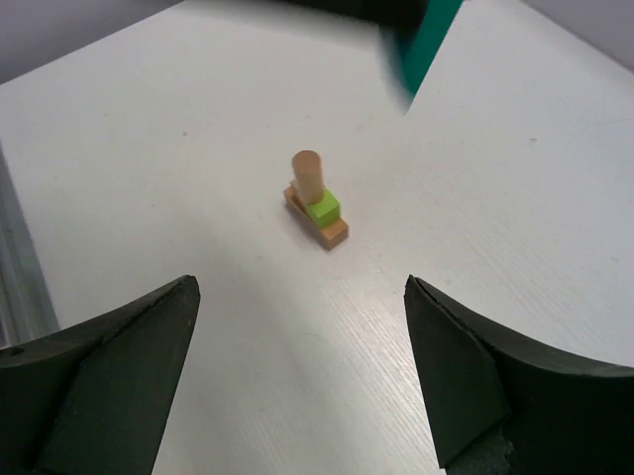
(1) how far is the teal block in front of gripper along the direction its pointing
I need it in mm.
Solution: 21
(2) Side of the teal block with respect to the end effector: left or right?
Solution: right
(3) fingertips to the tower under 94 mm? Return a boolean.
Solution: false
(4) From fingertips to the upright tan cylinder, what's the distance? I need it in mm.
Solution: 187
